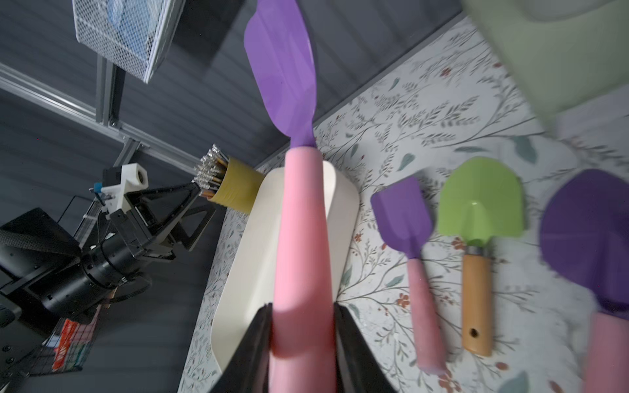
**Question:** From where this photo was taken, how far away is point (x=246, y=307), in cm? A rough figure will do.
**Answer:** 49 cm.

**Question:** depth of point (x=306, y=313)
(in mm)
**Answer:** 76 mm.

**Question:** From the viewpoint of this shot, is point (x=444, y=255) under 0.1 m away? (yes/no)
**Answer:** No.

